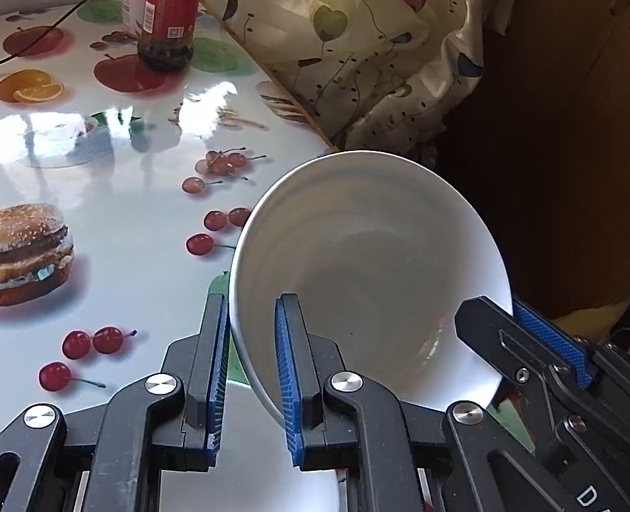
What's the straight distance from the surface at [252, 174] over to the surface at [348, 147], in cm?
28.6 cm

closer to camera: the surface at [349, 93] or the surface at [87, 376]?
the surface at [87, 376]

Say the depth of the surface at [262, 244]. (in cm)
13.3 cm

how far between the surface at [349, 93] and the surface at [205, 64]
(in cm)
22.6 cm

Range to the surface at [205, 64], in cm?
41.0 cm

